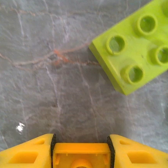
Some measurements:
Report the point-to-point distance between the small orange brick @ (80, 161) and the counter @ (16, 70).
About 6.3 cm.

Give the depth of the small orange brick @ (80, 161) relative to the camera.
8.1 cm.

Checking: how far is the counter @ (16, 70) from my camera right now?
The depth is 8.9 cm.

